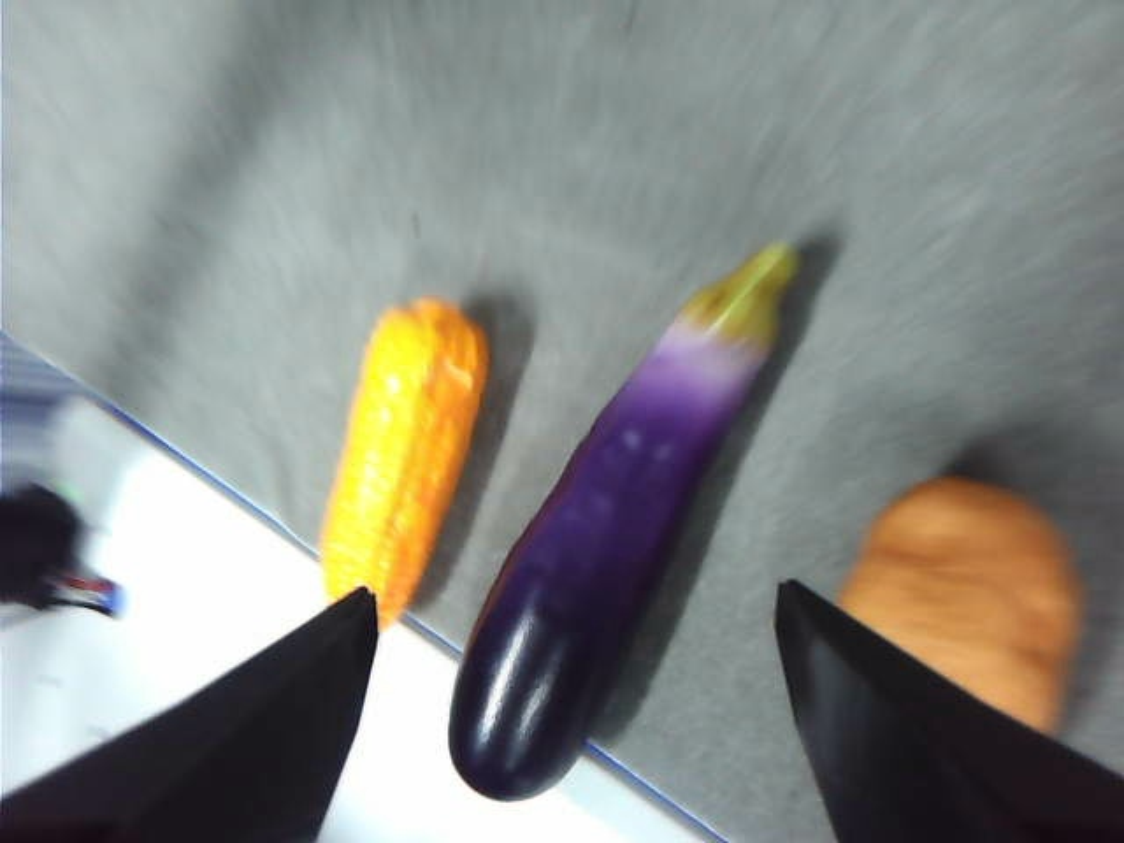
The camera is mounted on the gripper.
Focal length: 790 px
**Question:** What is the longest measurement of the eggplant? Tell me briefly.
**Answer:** Around 17.8 cm long.

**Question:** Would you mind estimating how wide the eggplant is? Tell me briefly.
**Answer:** Just about 4.2 cm.

